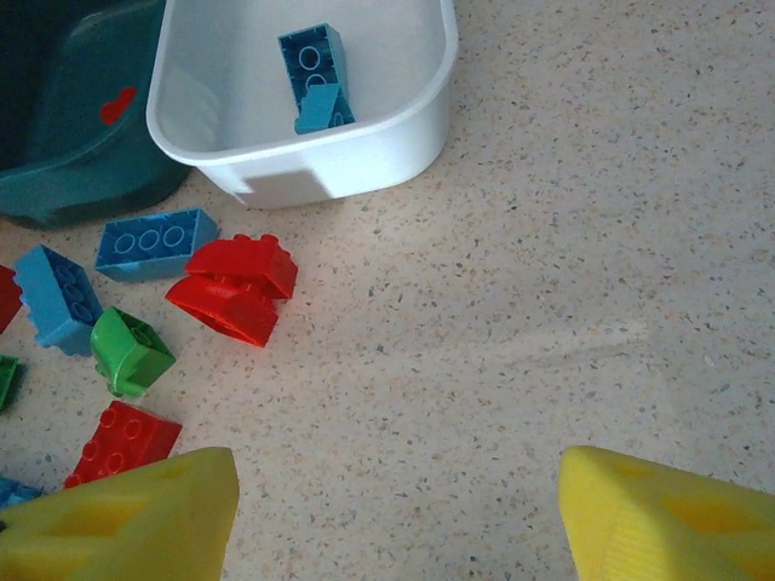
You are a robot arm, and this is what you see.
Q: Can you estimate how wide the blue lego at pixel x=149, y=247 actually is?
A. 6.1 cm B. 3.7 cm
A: B. 3.7 cm
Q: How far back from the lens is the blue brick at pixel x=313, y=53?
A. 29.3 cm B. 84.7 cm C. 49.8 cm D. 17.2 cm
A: A. 29.3 cm
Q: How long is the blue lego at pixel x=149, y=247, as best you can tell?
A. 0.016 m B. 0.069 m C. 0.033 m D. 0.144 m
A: B. 0.069 m
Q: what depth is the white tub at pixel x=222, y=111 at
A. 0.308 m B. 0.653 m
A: A. 0.308 m
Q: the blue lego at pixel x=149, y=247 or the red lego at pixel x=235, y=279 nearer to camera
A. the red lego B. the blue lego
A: A. the red lego
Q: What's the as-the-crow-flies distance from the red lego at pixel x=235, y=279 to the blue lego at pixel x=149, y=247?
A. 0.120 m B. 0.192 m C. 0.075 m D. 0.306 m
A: C. 0.075 m
